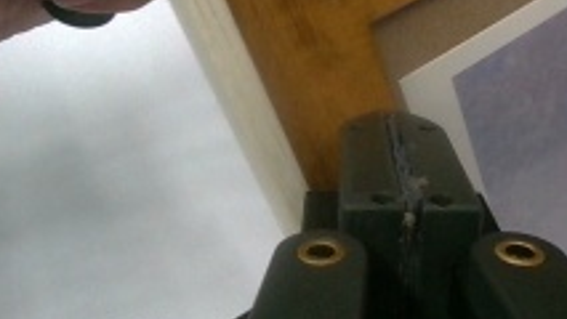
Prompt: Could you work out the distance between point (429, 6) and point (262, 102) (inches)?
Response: roughly 2.4 inches

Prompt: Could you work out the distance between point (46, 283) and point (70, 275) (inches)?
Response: roughly 0.4 inches

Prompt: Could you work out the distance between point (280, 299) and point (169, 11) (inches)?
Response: roughly 13.7 inches

